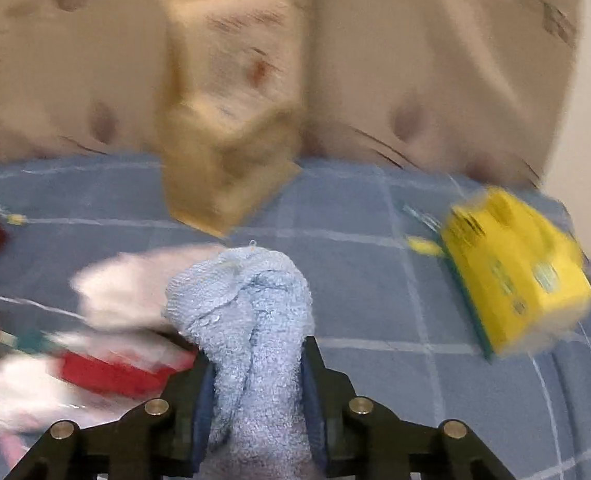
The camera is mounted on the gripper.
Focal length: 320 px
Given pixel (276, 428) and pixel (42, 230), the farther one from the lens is pixel (42, 230).
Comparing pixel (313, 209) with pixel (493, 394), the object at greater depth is pixel (313, 209).
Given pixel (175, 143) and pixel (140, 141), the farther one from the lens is pixel (140, 141).
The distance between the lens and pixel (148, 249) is 29 centimetres.
